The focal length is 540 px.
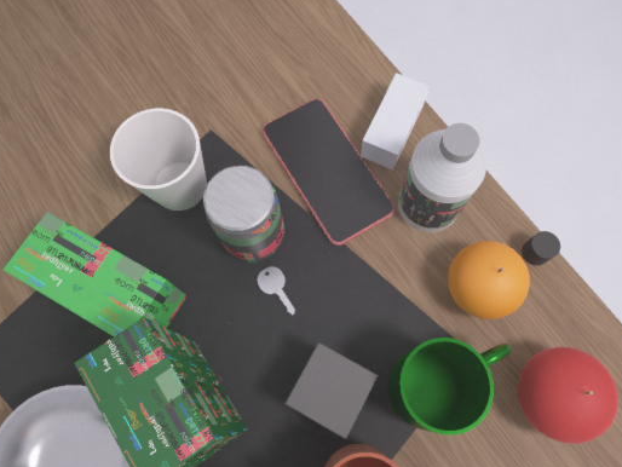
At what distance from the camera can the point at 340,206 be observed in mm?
563

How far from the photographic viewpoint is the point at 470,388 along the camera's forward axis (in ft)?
1.593

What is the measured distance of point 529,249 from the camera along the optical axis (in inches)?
20.99

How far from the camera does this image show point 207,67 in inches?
24.78

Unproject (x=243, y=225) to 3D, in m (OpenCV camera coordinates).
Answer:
(-0.056, -0.007, 0.460)

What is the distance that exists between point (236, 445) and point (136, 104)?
38.1 cm

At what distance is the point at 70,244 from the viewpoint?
487 millimetres

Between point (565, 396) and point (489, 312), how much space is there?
0.299 ft

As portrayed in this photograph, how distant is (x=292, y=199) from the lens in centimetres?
57.8

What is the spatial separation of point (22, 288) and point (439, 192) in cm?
42.1

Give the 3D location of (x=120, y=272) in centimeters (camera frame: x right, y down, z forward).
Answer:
(-16.6, 3.4, 47.8)

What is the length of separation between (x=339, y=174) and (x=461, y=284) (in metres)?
0.174

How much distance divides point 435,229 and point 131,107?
0.362m

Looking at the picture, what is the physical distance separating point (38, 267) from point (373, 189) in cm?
32.4

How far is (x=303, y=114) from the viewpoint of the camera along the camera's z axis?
597 mm

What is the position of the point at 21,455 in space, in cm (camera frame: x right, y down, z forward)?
(-25.7, 19.7, 49.3)

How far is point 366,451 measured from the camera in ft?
1.362

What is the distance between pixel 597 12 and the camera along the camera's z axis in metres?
1.454
